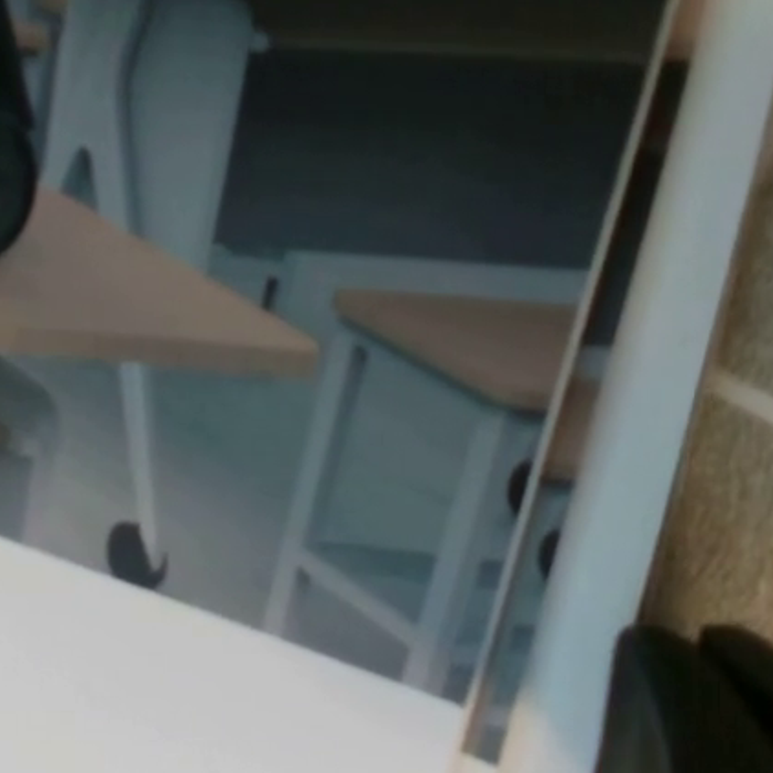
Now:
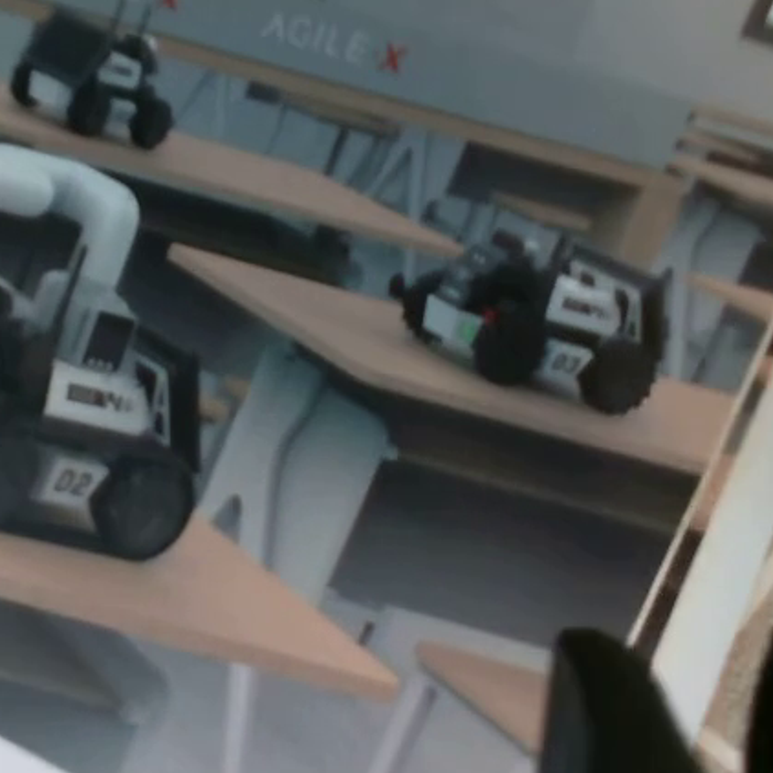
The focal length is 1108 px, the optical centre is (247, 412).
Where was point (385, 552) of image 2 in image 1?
[274, 181]
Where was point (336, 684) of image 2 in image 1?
[242, 364]
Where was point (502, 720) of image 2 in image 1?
[452, 370]
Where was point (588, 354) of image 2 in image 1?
out of view
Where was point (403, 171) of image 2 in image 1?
out of view
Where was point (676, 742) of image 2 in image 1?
on the gripper
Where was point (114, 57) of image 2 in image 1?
out of view
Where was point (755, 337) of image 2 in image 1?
out of view
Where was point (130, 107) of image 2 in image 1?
out of view
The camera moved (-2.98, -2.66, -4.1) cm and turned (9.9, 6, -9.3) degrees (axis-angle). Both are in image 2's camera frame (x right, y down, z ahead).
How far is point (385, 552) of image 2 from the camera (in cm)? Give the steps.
Same point in image 1: (274, 181)
Lens distortion: small
With the camera's turn undone = (274, 181) rotated by (-9.9, -6, 9.3) degrees = (180, 373)
Disparity in x = 180 − 385 = -205 px
Pixels from centre = 180 − 247 = -67 px
Depth = (focal length × move right − pixels from centre × move ahead) ÷ disparity = (1108 × (-2.98) − (-67) × (-4.1)) ÷ (-205) = (-3301.84 − 274.7) ÷ (-205) = -3576.54 ÷ (-205) = 17.4 cm
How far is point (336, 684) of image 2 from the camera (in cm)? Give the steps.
Same point in image 1: (242, 364)
Lens distortion: small
With the camera's turn undone = (242, 364) rotated by (-9.9, -6, 9.3) degrees = (118, 546)
Disparity in x = 118 − 336 = -218 px
Pixels from centre = 118 − 247 = -129 px
Depth = (focal length × move right − pixels from centre × move ahead) ÷ disparity = (1108 × (-2.98) − (-129) × (-4.1)) ÷ (-218) = (-3301.84 − 528.9) ÷ (-218) = -3830.74 ÷ (-218) = 17.6 cm
